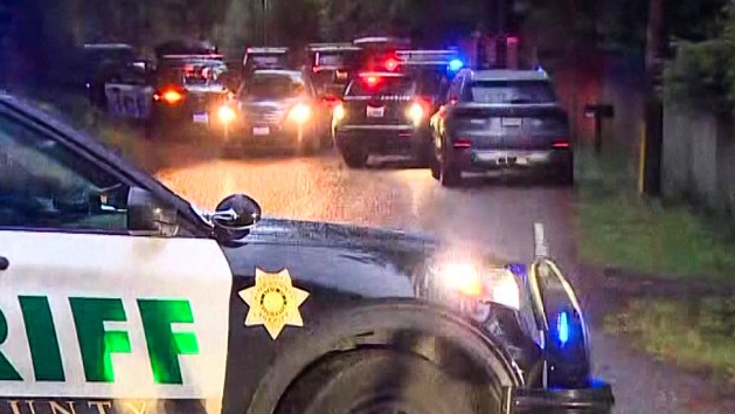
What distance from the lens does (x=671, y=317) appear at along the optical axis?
1332cm

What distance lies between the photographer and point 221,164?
3033 centimetres

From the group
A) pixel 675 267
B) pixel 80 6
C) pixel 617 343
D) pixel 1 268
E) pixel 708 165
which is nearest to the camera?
pixel 1 268

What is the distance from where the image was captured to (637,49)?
33.5m

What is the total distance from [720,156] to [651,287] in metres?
7.34

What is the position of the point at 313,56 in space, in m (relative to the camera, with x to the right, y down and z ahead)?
(-1.26, -3.51, 43.12)

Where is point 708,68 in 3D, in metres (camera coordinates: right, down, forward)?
(3.73, -1.51, 20.23)

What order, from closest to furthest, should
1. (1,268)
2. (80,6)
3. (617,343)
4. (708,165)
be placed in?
(1,268) → (617,343) → (708,165) → (80,6)

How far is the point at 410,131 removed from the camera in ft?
96.3

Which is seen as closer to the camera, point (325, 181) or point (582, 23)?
point (325, 181)

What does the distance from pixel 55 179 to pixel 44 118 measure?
0.22 m

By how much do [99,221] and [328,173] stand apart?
69.5 ft

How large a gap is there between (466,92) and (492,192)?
1486mm

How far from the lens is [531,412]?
6.65 meters

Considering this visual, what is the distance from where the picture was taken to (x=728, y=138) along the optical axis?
21729 millimetres

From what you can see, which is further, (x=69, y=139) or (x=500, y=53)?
(x=500, y=53)

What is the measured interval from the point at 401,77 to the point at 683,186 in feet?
21.8

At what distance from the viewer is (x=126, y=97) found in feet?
134

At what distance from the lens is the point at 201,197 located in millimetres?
23287

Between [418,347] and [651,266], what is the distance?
10.3m

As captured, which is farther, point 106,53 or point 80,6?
point 106,53

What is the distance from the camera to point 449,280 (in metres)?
6.74

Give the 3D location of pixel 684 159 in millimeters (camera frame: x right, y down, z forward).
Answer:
(4255, -636, 24870)
